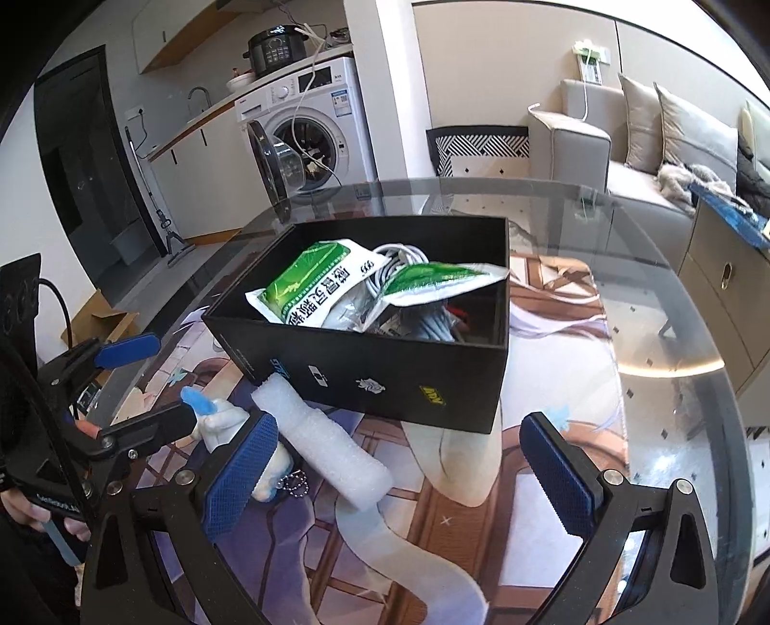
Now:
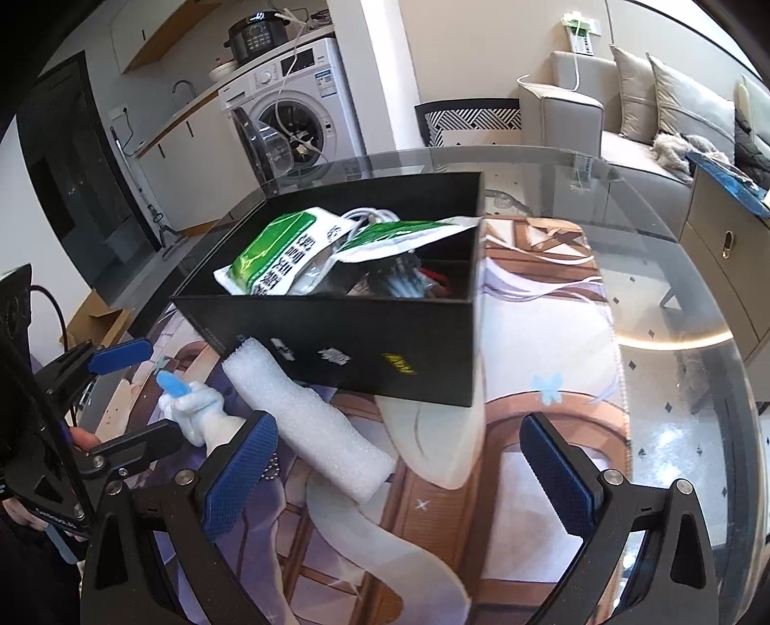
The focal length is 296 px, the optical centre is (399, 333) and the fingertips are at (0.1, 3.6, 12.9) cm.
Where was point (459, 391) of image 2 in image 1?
[480, 420]
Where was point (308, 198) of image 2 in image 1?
[339, 229]
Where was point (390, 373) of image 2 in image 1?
[419, 402]
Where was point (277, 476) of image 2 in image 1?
[306, 494]
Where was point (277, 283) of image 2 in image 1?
[313, 312]
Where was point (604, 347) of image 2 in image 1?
[608, 381]
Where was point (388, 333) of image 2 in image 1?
[424, 369]
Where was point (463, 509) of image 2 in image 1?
[482, 524]
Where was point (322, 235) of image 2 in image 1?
[356, 268]
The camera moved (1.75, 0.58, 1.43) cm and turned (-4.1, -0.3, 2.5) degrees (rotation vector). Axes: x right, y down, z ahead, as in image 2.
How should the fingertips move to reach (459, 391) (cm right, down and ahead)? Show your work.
Same point in image 1: (480, 420)
Lens distortion: too large to triangulate
Depth ~ 13.3 cm
Right of the camera = (x - centre x) * depth / focal length = (459 - 399) * 13.3 / 296 = 2.7 cm
Down from the camera = (y - centre y) * depth / focal length = (391 - 333) * 13.3 / 296 = 2.6 cm
From the fingertips = (right, down, depth) - fingertips = (2.7, 2.6, 13.3) - (0.1, 3.6, 12.9) = (2.6, -1.0, 0.4) cm
Between the fingers? maybe
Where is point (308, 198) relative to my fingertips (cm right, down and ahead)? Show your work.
Same point in image 1: (339, 229)
Lens distortion: too large to triangulate
Depth ~ 20.0 cm
Right of the camera ~ -6.9 cm
Down from the camera ~ -10.2 cm
From the fingertips = (right, down, depth) - fingertips = (-6.9, -10.2, 20.0) - (0.1, 3.6, 12.9) = (-7.0, -13.8, 7.1) cm
Between the fingers? no
